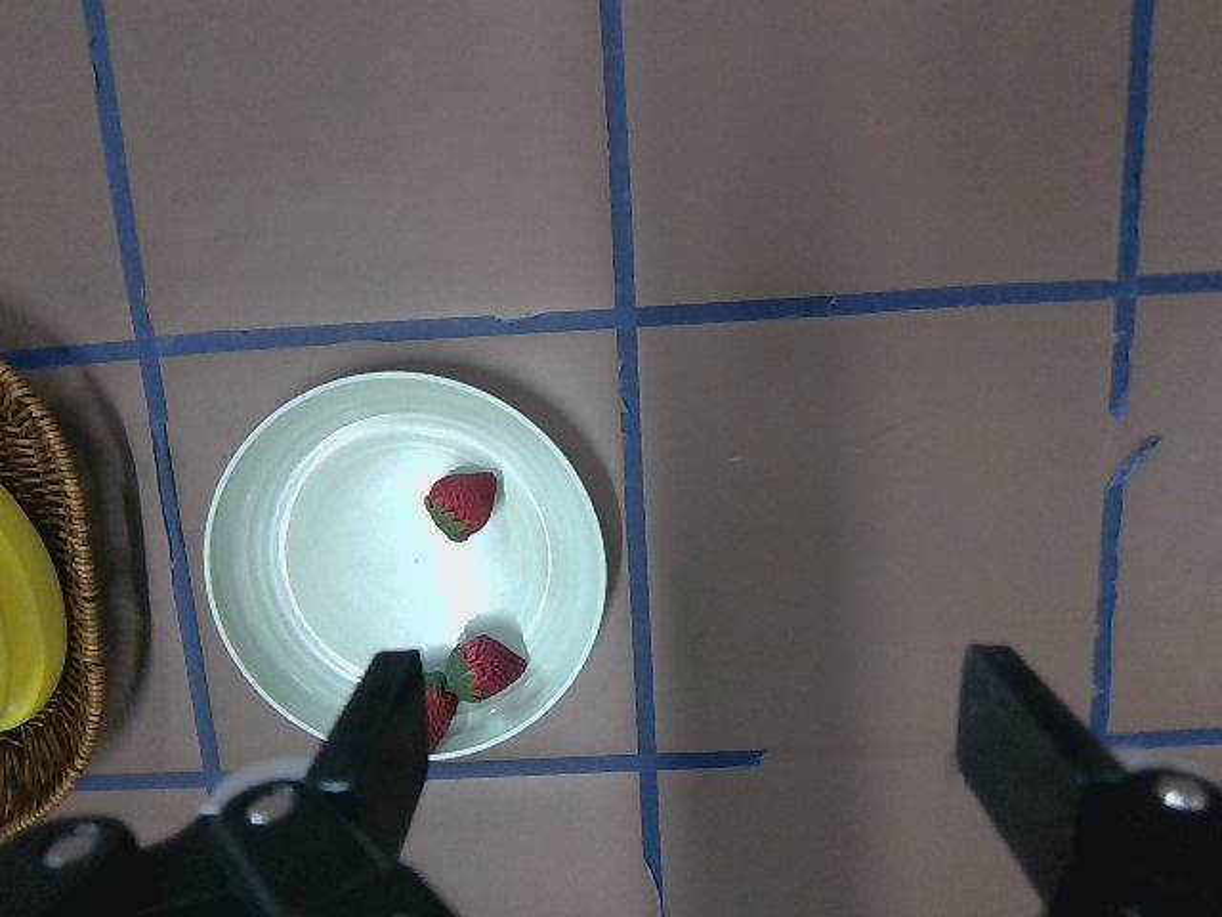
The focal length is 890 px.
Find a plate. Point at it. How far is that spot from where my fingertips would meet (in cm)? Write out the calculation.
Where the fingertips would meet: pixel (690, 671), depth: about 15.9 cm
Plate: pixel (329, 564), depth: about 45.8 cm
Ahead = object depth - fingertip depth = 45.8 - 15.9 = 29.9 cm
Right of the fingertips: about -16.4 cm
Down from the fingertips: about 1.8 cm
Distance = sqrt(ahead^2 + right^2 + down^2) = sqrt(29.9^2 + (-16.4)^2 + 1.8^2) = 34.1 cm
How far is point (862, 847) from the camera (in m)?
0.492
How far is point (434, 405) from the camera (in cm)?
43.5
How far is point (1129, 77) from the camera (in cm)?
40.7
